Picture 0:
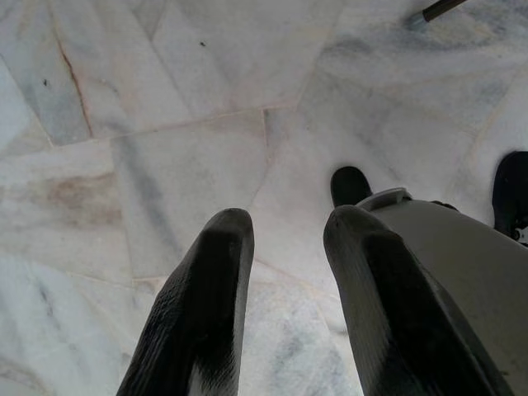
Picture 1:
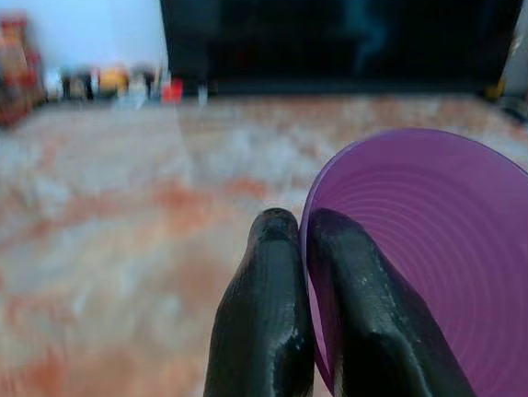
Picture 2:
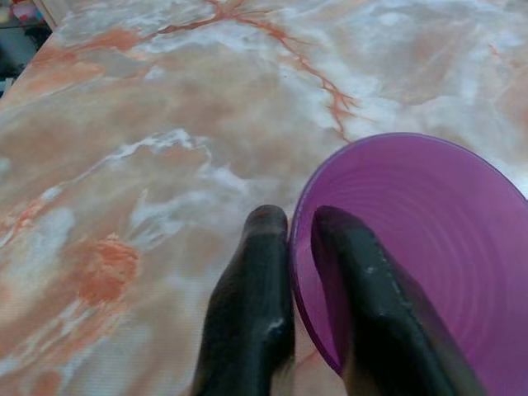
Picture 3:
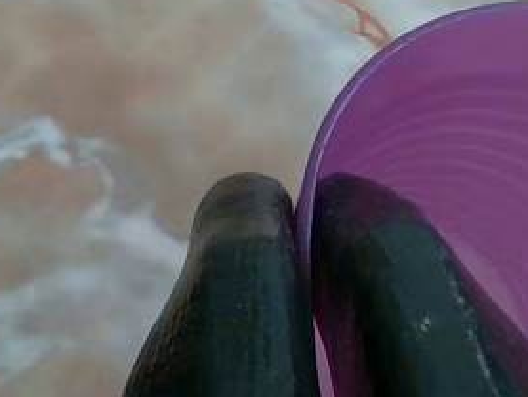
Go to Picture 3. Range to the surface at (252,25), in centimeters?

27.7 centimetres

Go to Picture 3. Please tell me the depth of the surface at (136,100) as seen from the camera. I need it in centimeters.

25.7 centimetres

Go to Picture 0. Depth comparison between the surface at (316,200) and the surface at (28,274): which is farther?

the surface at (28,274)

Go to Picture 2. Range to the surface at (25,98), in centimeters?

30.0 centimetres

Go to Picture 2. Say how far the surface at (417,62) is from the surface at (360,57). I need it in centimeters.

4.4 centimetres

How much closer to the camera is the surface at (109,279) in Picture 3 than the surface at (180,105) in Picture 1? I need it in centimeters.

58.0 centimetres

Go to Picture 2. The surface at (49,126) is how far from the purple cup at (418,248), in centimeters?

28.2 centimetres

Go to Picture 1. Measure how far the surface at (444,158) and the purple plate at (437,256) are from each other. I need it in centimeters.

3.8 centimetres

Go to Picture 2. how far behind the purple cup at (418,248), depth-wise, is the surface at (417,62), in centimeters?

12.1 centimetres

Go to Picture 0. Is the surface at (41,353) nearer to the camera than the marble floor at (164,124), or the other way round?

the marble floor at (164,124)

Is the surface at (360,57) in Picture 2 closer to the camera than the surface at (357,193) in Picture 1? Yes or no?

no

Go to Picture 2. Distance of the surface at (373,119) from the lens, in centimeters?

23.1 centimetres

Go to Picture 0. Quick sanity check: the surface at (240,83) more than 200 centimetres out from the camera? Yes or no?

no

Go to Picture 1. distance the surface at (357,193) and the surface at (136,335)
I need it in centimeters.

19.7 centimetres

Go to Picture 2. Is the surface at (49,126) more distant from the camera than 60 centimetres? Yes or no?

no

